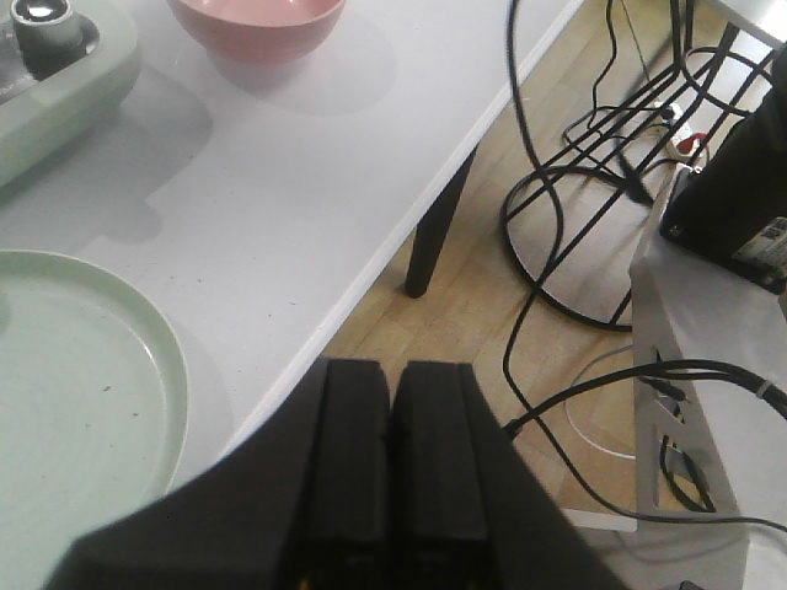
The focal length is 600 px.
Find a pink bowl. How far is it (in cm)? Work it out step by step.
Position in the image: (261, 31)
Endpoints: (188, 31), (328, 31)
Size in pixels = 328 − 188 = 140 px
Physical size ≈ 9.1 cm
Depth = focal length × physical size ÷ size in pixels = 600 × 9.1 ÷ 140 = 39.0 cm
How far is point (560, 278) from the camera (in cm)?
139.4
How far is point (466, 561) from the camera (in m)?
0.07
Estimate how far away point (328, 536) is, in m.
0.07
